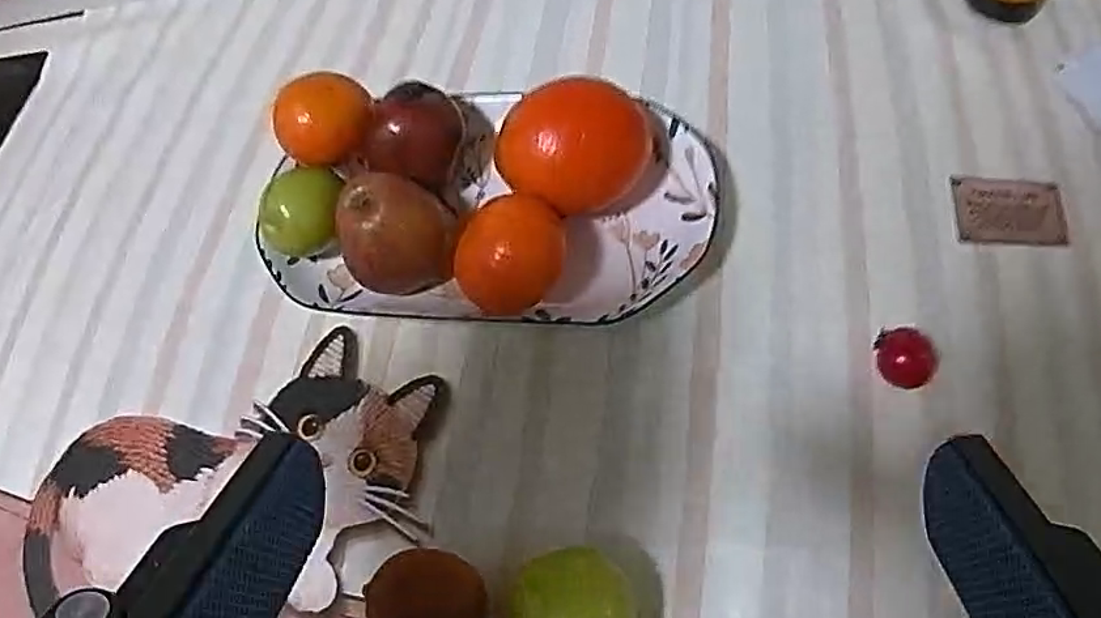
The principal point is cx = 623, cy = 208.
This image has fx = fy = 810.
Could you estimate the x, y, z coordinates of the dark red apple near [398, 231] relative to the camera? I'd like them in cm, and the axes are x forward, y left, z up.
(41.2, 11.5, -0.6)

